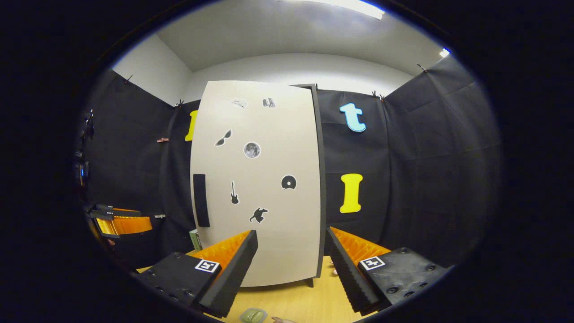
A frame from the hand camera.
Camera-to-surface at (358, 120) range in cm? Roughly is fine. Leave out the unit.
98
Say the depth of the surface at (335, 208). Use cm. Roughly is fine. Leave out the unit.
94
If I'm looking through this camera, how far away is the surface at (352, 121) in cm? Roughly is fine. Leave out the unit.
98
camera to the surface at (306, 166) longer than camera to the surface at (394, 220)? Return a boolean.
false
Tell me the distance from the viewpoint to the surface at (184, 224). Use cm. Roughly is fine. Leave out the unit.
88
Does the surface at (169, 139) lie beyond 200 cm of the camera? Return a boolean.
false
